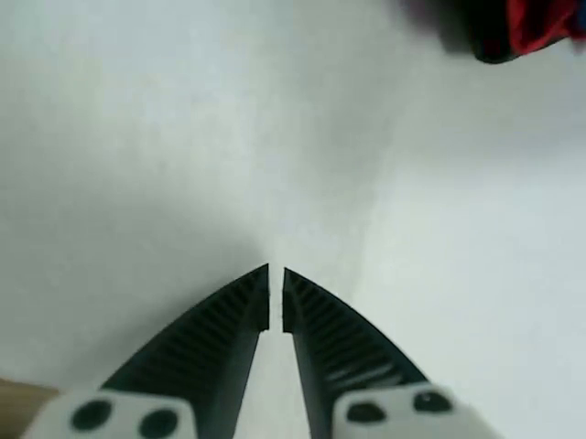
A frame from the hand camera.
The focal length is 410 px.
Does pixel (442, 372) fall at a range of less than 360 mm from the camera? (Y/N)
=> Y.
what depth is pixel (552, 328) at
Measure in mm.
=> In camera coordinates, pixel (552, 328) has a depth of 167 mm.
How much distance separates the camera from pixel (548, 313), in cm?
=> The distance between the lens and pixel (548, 313) is 16.7 cm.
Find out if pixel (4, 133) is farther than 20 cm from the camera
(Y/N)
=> N.
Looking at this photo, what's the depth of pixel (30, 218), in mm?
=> The camera sees pixel (30, 218) at a depth of 115 mm.
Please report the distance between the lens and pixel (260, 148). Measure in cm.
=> The range from the camera to pixel (260, 148) is 13.4 cm.
